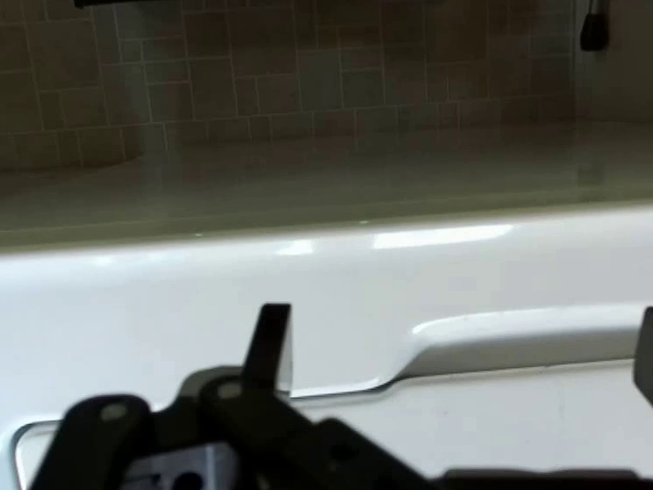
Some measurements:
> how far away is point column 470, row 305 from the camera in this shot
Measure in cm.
Around 28.9 centimetres.
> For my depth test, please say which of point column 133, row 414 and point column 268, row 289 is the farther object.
Point column 268, row 289.
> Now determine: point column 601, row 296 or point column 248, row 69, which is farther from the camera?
Point column 248, row 69.
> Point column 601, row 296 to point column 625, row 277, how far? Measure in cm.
Around 1.3 centimetres.
